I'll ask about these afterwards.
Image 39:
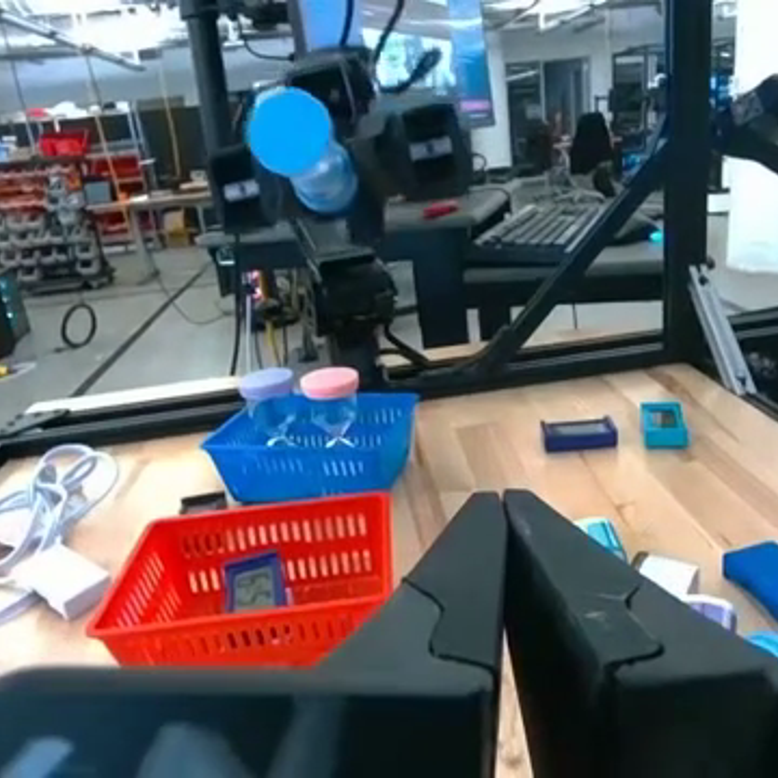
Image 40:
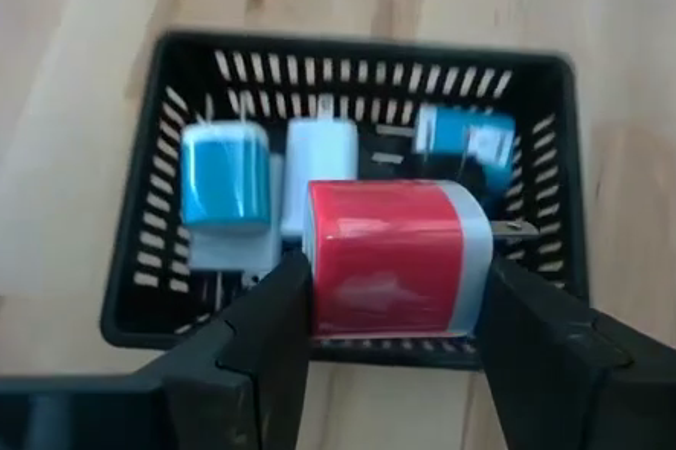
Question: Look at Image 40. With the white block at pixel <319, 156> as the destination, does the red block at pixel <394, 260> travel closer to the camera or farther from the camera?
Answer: farther

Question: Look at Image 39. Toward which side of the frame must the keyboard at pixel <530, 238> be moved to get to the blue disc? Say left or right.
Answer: left

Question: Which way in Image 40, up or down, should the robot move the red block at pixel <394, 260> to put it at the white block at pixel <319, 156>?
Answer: up

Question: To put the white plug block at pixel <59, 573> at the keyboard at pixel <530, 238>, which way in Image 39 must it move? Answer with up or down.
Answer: up

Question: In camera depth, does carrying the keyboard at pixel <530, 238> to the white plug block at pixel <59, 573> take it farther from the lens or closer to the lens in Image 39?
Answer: closer

